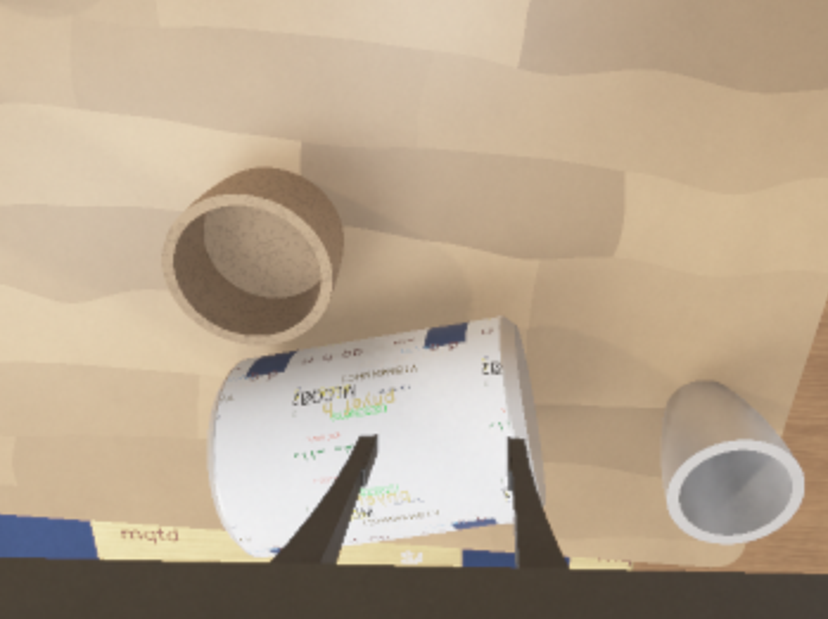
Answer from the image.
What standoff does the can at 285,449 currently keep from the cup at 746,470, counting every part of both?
0.045 m
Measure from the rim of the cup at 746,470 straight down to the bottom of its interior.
0.048 m
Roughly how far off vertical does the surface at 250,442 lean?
45 degrees
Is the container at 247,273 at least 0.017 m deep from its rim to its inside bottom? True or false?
True
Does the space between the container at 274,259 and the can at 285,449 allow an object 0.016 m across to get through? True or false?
False
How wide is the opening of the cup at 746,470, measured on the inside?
0.042 m
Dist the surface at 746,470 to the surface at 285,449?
0.183 m
